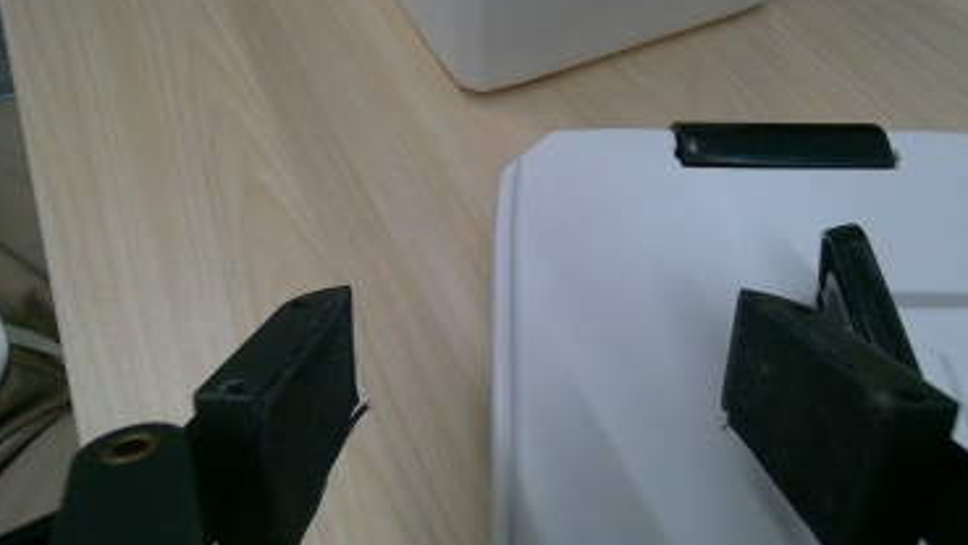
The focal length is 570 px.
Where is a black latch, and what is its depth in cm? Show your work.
Pixel: (780, 145)
Opposite edges: (677, 144), (890, 147)
Size in pixels = √((890 - 677)² + (147 - 144)²) = 213 px
Physical size ≈ 6.8 cm
Distance = focal length · physical size / size in pixels = 570 · 6.8 / 213 = 18.2 cm
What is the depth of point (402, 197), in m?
0.206
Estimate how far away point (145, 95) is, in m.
0.230
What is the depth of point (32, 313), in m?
0.292
